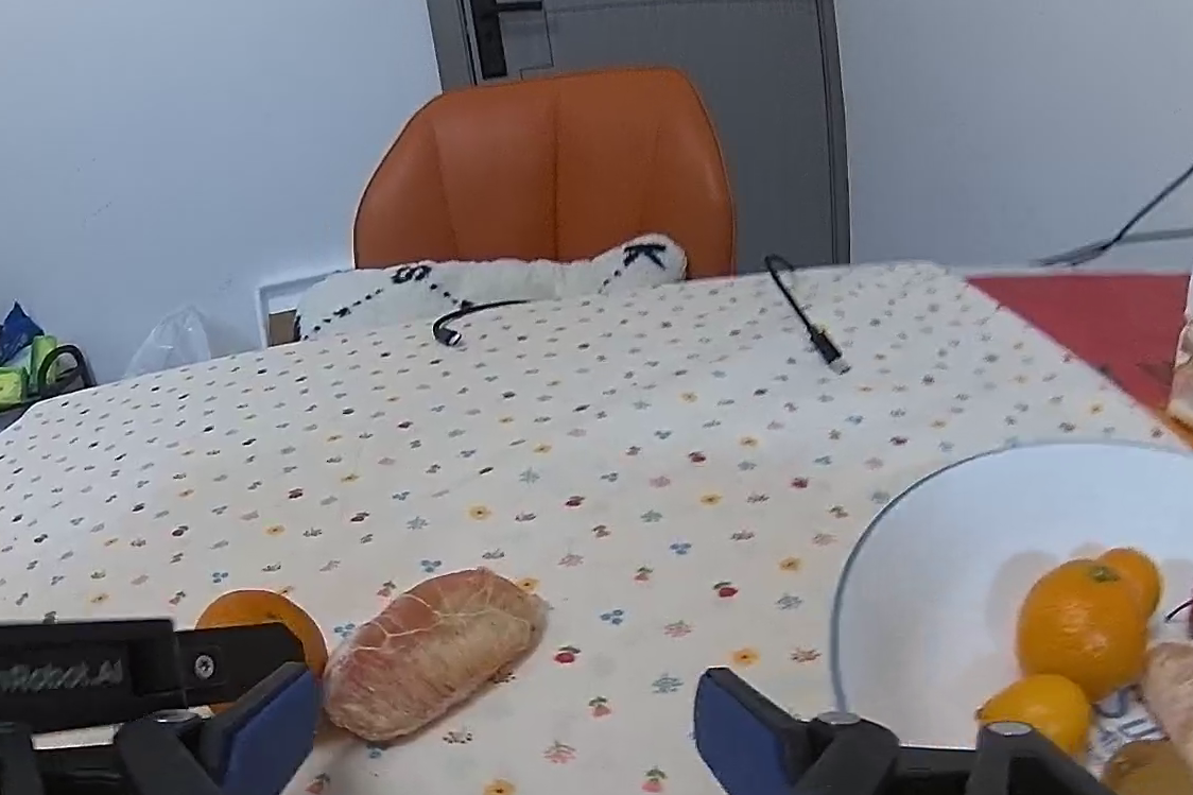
<question>What distance is there between the peeled fruit at x=436, y=654 and the white bowl at x=960, y=519, in cm? Answer in JSON.</question>
<answer>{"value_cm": 15.7}</answer>
<question>Please work out how wide the peeled fruit at x=436, y=654 is. Measure in cm. Answer in JSON.</question>
<answer>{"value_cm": 3.7}</answer>
<question>Find the distance between the white bowl at x=960, y=519 and the camera. Measure in cm. Answer in JSON.</question>
<answer>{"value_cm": 20.6}</answer>
